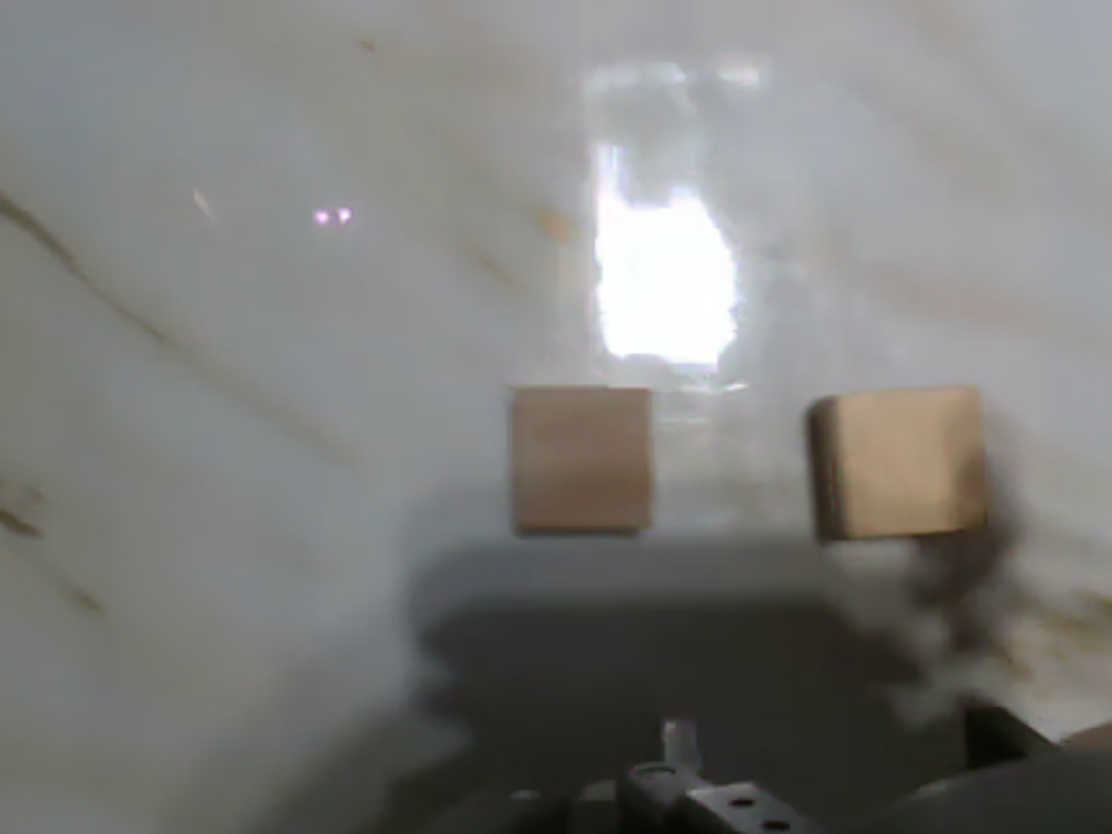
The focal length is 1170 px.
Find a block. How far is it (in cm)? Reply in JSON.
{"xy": [580, 445], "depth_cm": 23.9}
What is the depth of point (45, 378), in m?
0.266
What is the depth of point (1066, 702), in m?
0.275
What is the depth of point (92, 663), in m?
0.269
